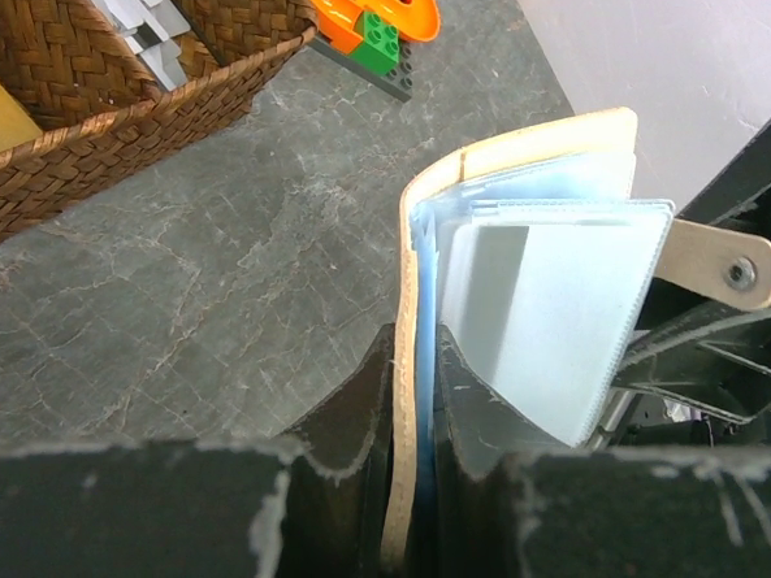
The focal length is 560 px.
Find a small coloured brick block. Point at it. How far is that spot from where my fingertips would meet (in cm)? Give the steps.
Where the fingertips would meet: at (416, 338), depth ≈ 14.9 cm
Small coloured brick block: at (378, 51), depth ≈ 39.0 cm
Ahead = object depth - fingertip depth = 39.0 - 14.9 = 24.1 cm
Right of the fingertips ≈ -2.9 cm
Down from the fingertips ≈ -16.9 cm
Distance = √(ahead² + right² + down²) = √(24.1² + (-2.9)² + (-16.9)²) = 29.6 cm
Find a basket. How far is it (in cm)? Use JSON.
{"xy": [30, 25], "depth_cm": 21.0}
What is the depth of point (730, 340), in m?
0.192
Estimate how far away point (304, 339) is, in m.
0.304
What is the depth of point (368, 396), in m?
0.096
